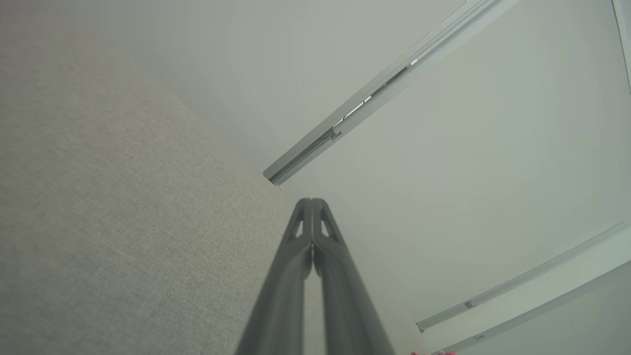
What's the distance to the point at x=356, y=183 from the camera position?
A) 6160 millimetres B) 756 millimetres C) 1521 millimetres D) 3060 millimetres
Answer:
B
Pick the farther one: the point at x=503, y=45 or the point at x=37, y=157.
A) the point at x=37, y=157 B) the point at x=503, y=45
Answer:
B
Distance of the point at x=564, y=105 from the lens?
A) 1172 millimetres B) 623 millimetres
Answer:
B
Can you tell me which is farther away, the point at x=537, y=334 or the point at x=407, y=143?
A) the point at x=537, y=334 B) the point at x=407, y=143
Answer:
A
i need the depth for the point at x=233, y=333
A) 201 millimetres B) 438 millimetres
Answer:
A
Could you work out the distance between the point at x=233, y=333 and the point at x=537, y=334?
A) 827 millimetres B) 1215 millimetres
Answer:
B
